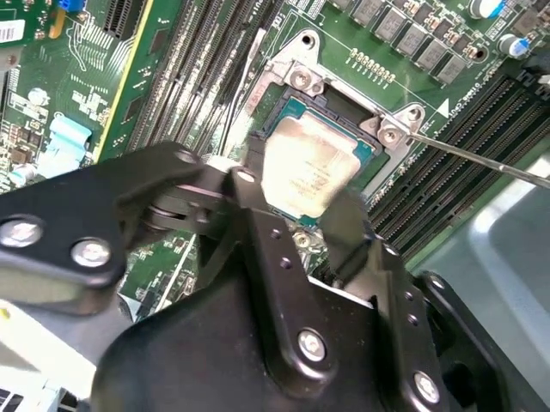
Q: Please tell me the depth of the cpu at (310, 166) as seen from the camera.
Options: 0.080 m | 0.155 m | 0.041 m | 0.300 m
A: 0.155 m
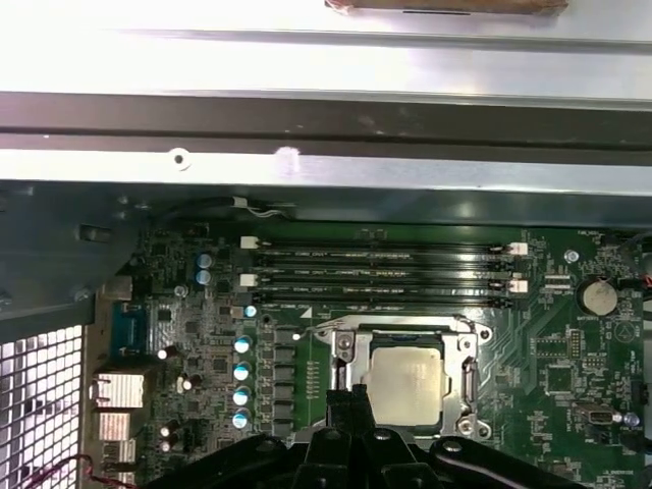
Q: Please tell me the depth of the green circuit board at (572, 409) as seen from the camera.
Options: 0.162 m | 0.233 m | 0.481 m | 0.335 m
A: 0.233 m
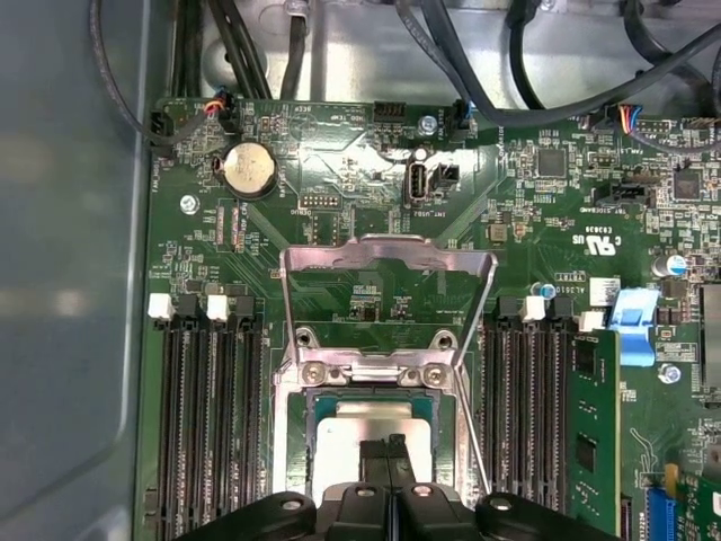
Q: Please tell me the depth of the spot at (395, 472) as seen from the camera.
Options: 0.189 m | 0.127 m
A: 0.127 m
